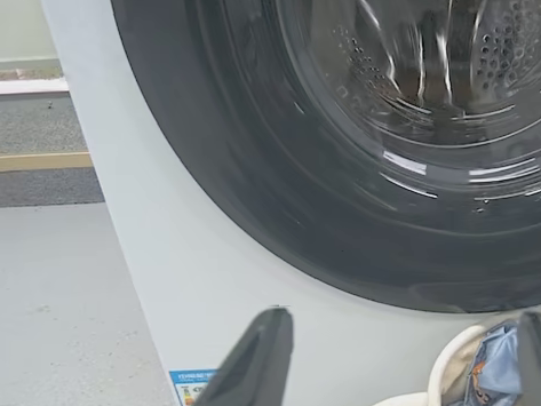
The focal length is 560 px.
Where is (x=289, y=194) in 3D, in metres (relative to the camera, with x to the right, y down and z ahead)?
(0.015, -0.005, 0.441)

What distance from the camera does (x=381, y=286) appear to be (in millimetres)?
456

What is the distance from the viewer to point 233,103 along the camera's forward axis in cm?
41.9

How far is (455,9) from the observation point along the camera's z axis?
1.377ft

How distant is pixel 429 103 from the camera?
0.452m

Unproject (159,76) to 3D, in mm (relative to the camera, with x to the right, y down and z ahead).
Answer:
(-69, -81, 408)

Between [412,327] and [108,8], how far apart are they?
349mm

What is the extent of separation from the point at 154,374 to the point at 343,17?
0.546m

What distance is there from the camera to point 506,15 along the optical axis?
0.413m

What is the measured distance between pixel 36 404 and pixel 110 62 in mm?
522

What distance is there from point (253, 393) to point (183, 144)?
34.9 cm

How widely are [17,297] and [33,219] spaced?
285 millimetres

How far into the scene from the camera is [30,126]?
1322mm

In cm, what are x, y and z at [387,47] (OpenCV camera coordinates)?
(8.8, -11.9, 43.8)

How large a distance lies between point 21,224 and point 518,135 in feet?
3.417

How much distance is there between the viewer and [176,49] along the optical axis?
40.1 centimetres

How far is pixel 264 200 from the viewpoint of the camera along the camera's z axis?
44.0 centimetres

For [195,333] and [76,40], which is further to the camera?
[195,333]

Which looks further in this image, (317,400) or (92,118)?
(317,400)

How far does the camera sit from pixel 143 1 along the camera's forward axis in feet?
1.279
